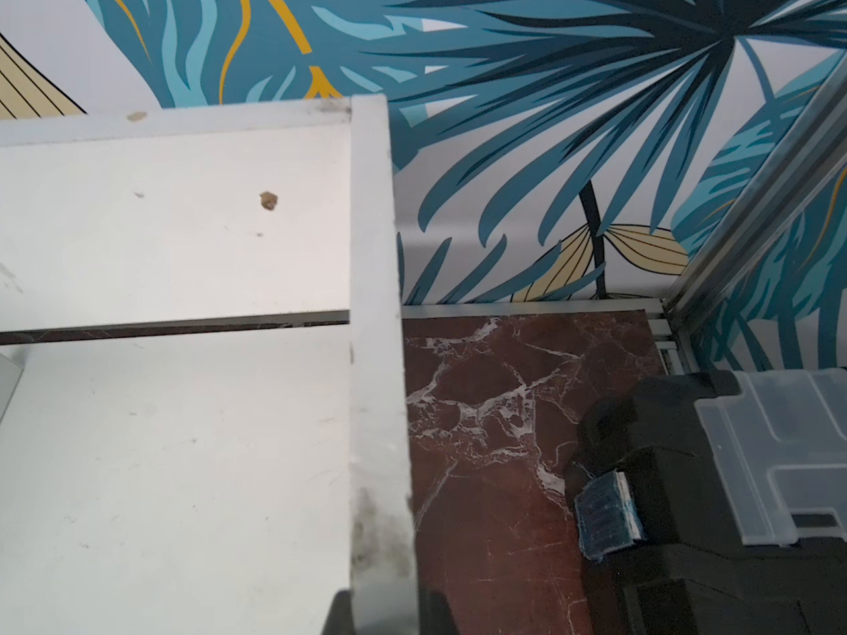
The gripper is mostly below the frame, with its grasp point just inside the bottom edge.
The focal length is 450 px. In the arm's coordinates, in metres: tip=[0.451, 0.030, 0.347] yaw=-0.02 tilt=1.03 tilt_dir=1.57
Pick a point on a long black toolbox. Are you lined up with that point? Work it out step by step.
Long black toolbox: pixel (800, 588)
Spot straight below the gripper: (397, 616)
Error right in the picture ≈ 0.203 m
Error up in the picture ≈ 0.025 m
Picture right, in the arm's axes = (cos(yaw), sin(yaw)) = (cos(-0.02), sin(-0.02)) = (1.000, -0.020)
Picture up, in the arm's axes = (-sin(yaw), cos(yaw)) = (0.020, 1.000)
Move = error right * picture right + error up * picture up = 0.203 * (1.000, -0.020) + 0.025 * (0.020, 1.000) = (0.204, 0.021) m
New position = tip + move = (0.451, 0.030) + (0.204, 0.021) = (0.655, 0.051) m
Length of the move = sqrt(0.204^2 + 0.021^2) = 0.205 m
Lined up (within 0.02 m)? 0.205 >= 0.02, so no
